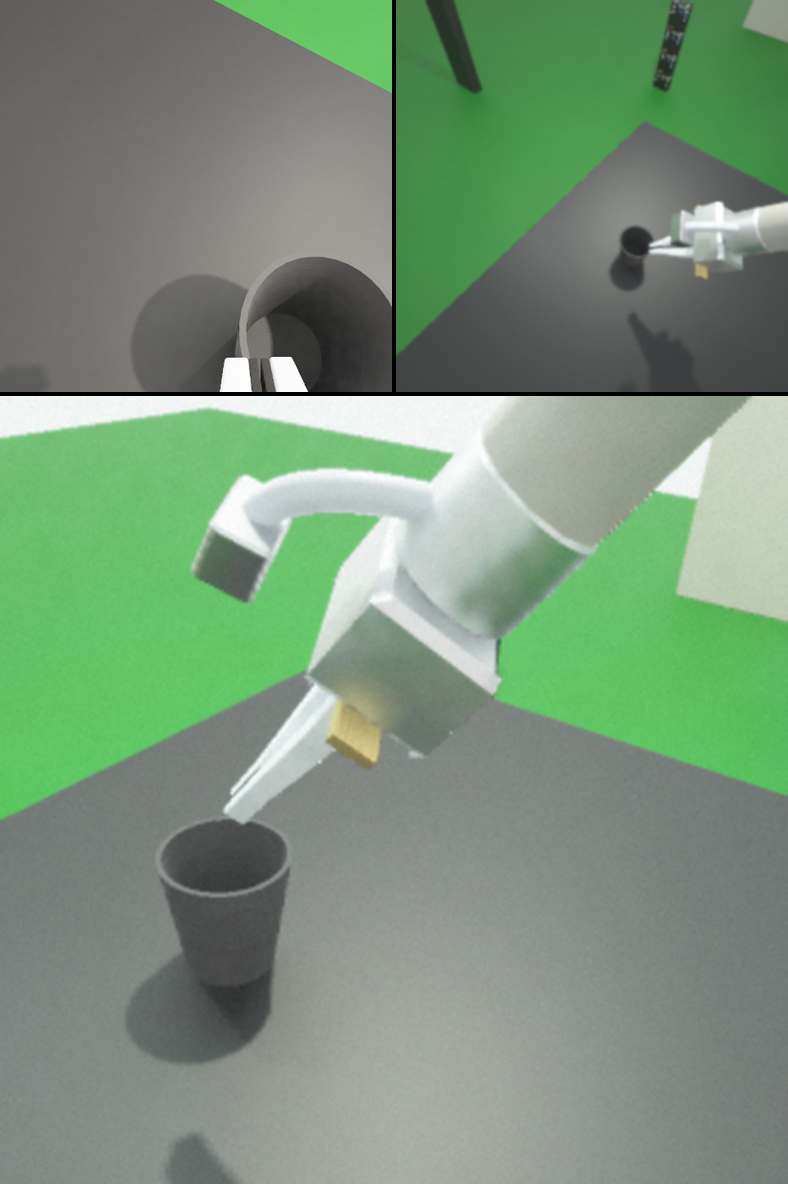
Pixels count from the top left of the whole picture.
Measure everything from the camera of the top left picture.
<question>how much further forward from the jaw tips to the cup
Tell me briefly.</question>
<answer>Something like 123 mm.</answer>
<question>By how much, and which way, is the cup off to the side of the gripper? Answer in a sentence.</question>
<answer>It comes to 49 mm to the right.</answer>
